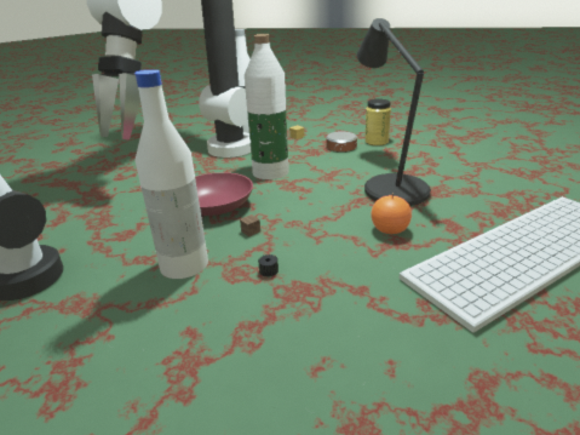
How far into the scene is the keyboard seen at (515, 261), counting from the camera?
602 mm.

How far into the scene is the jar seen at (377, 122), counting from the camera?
1077 mm.

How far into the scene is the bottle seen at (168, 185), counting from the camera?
556 mm.

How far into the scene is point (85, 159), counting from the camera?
1113 mm.

